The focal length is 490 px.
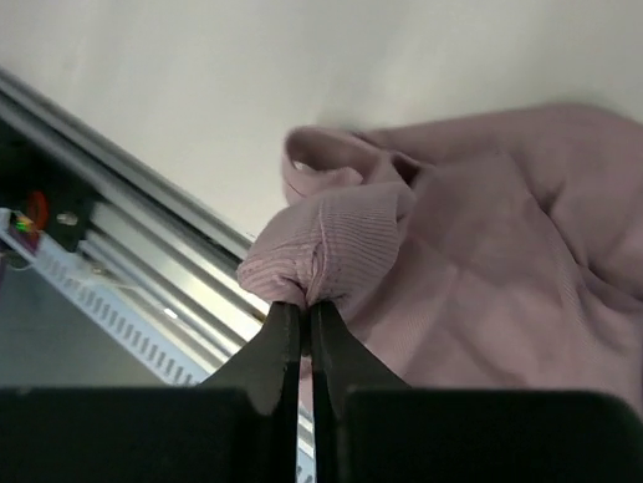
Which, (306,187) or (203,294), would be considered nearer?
(306,187)

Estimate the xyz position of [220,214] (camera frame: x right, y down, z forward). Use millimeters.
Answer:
(-81, -21, 388)

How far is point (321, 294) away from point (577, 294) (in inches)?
7.41

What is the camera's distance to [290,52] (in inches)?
13.44

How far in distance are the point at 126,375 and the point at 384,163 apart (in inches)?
12.89

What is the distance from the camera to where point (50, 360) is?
507 mm

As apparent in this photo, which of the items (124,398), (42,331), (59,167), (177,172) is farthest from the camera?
(42,331)

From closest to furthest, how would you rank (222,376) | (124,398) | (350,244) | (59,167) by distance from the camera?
(124,398)
(222,376)
(350,244)
(59,167)

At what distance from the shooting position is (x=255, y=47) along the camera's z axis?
35.3 cm

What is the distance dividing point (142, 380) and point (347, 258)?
1.247ft

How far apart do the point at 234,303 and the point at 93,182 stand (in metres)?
0.180

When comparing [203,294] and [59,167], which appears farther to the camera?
[59,167]

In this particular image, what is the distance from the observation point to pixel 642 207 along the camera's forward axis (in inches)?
10.39

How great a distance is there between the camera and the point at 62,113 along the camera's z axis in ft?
1.483

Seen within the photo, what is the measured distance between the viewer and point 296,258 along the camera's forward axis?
0.130 m

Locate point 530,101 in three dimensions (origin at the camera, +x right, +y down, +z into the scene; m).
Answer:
(0.120, -0.081, 0.281)

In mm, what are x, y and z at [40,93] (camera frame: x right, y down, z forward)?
(-273, -143, 462)

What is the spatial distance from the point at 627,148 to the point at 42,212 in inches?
18.93

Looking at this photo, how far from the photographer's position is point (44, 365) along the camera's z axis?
0.513m

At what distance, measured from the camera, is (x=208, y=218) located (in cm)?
39.5

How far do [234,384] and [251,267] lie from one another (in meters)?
0.059

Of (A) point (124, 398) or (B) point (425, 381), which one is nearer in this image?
(A) point (124, 398)

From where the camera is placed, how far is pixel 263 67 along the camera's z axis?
0.352 metres
